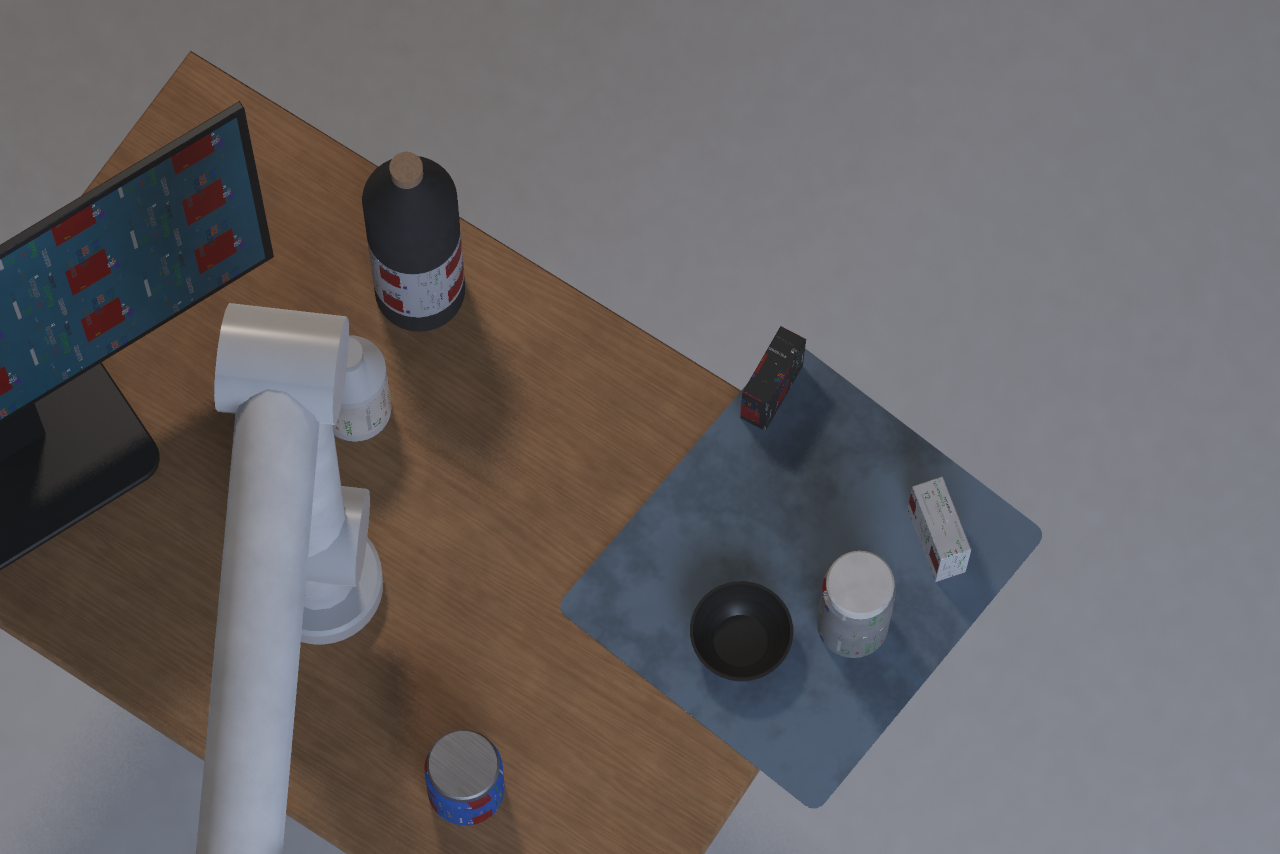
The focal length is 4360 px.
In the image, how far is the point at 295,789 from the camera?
4.076 metres

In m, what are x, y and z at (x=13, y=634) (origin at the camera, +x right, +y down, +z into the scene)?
(-0.594, 0.197, 4.138)

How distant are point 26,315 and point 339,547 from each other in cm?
34.9

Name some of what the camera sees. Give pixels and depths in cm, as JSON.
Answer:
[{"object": "jar", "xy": [464, 777], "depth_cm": 398.3}, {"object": "bottle", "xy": [414, 242], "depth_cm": 400.4}]

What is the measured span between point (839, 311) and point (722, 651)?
3.535ft

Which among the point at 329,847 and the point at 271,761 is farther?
the point at 329,847

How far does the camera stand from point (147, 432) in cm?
418.0

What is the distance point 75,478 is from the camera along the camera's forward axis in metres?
4.163

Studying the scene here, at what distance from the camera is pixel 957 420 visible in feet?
16.670

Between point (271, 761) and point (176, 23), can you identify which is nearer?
point (271, 761)

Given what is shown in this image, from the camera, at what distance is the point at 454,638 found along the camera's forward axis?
13.532 ft

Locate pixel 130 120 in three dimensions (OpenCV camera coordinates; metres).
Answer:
(-0.607, -0.365, 5.197)

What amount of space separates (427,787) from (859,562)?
0.448m

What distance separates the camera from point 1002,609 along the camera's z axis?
5.007 m

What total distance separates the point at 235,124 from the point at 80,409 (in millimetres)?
497

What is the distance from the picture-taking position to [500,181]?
5.175 metres

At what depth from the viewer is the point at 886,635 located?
13.508 ft

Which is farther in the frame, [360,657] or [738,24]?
[738,24]
